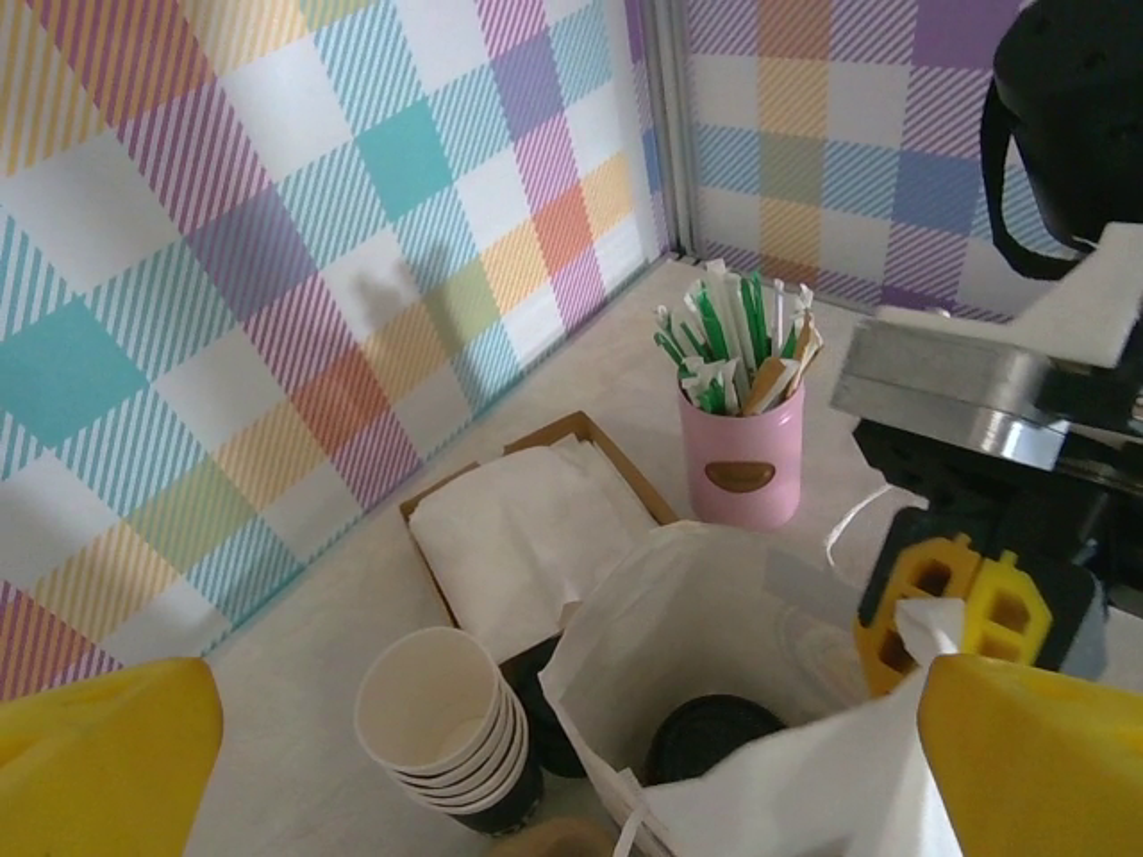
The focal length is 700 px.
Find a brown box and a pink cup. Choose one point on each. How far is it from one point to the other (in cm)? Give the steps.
Brown box: pixel (577, 424), depth ≈ 73.1 cm
Pink cup: pixel (743, 459), depth ≈ 57.6 cm
Gap in the image plane ≈ 13.6 cm
Depth gap = 73.1 − 57.6 = 15.5 cm
Distance = √(gap in the image plane² + depth gap²) = √(13.6² + 15.5²) = 20.6 cm
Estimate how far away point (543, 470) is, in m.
0.695
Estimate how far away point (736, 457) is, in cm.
57.6
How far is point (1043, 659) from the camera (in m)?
0.174
